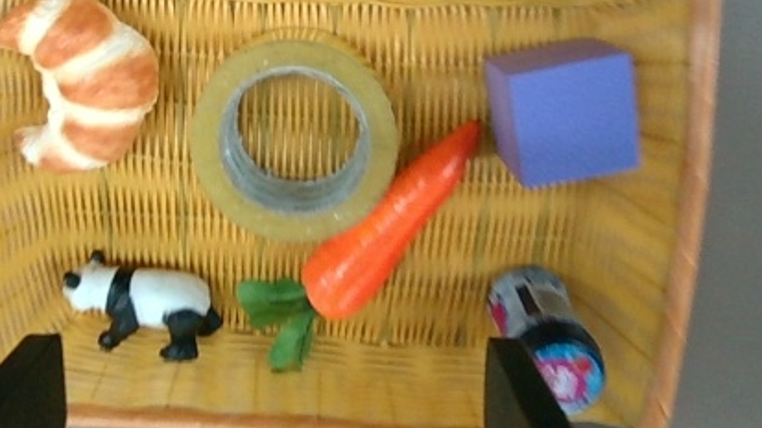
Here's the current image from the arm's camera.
[request] Suppose a fan blew on the croissant from the side that faces the centre of the picture. Which way would it get pushed, left or right?
[A] right [B] left
[reply] [B] left
[request] If this photo were cropped to just its right half, would most of the croissant survive the crop?
[A] no [B] yes
[reply] [A] no
